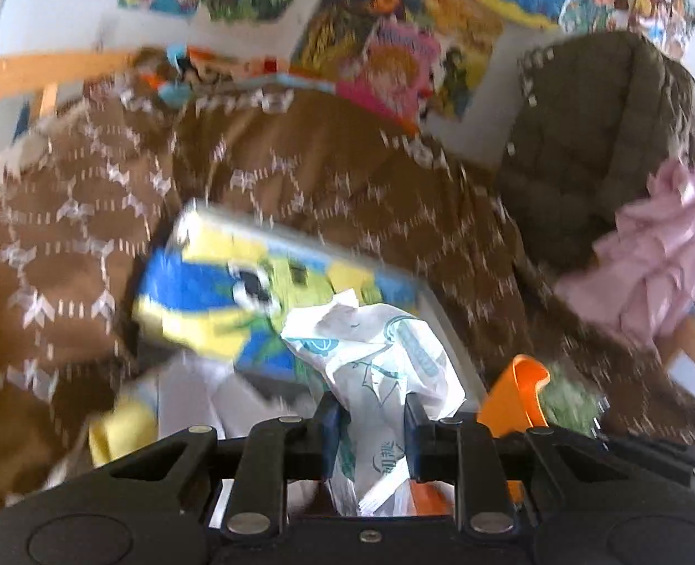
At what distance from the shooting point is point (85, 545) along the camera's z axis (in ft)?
0.149

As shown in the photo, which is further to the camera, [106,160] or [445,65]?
[445,65]

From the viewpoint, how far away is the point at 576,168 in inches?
32.59

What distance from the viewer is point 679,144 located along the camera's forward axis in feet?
2.184

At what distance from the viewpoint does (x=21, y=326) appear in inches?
7.84

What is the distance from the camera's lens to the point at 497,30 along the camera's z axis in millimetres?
1029

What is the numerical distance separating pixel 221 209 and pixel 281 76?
401 mm

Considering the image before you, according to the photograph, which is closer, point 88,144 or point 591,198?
point 88,144

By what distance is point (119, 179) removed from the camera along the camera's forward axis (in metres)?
0.427

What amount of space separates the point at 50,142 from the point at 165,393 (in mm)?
431

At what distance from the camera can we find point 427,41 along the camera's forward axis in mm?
1032

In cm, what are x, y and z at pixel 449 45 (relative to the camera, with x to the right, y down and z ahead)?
(28.5, -69.5, 104.5)

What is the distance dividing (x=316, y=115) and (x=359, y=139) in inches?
3.55

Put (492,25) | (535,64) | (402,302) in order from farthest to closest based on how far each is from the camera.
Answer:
(492,25) → (535,64) → (402,302)

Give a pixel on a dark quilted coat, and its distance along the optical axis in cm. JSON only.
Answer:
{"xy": [598, 143], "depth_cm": 77.7}

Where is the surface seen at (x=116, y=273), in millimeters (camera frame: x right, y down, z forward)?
(-196, -10, 313)

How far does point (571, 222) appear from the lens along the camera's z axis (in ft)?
2.650

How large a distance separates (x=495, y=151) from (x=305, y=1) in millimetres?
737
